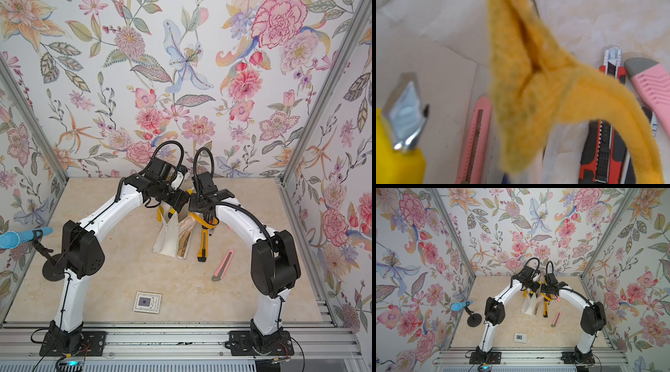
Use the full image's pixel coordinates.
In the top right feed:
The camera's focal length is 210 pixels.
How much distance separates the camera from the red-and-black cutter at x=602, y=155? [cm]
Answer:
21.3 centimeters
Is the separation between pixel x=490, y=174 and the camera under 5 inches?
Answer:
No
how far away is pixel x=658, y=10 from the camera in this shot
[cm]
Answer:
25.0 centimeters
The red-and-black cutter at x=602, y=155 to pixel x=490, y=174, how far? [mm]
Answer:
133 millimeters
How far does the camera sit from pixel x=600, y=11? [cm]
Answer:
26.8 centimeters
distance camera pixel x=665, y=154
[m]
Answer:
0.213 meters
